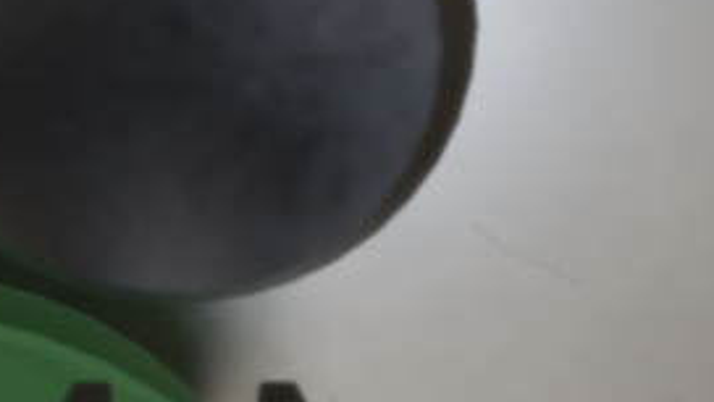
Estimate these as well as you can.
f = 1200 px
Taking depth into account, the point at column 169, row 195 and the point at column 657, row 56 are 7 in apart.
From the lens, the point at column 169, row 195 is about 4 in away.
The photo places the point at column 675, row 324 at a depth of 11 in.
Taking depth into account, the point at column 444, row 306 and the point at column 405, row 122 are 7 in apart.
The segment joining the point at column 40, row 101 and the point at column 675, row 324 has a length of 9 in.
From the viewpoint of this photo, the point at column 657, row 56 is 10 in away.
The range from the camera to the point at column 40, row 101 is 4 in.
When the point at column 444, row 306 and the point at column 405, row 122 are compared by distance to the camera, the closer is the point at column 405, row 122.
